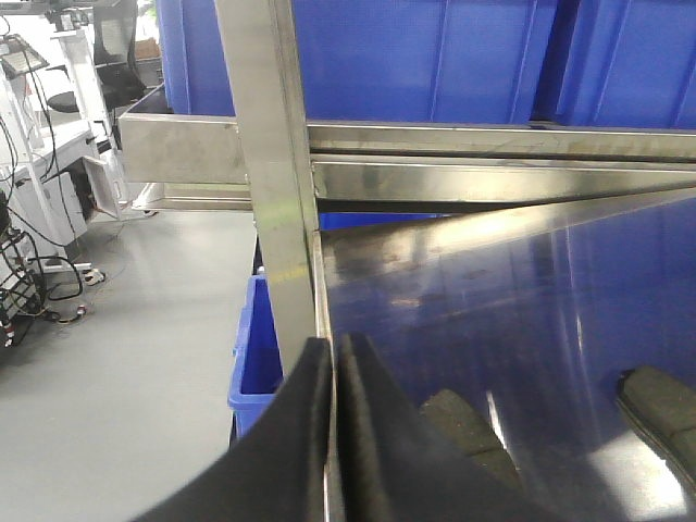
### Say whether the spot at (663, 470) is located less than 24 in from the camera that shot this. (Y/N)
Y.

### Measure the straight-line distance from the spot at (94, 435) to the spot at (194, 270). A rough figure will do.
90 cm.

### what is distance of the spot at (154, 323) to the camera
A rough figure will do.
193 cm.

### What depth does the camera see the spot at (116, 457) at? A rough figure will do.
138 cm.

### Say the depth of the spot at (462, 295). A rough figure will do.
42 cm.

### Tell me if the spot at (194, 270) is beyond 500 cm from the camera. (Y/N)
N.

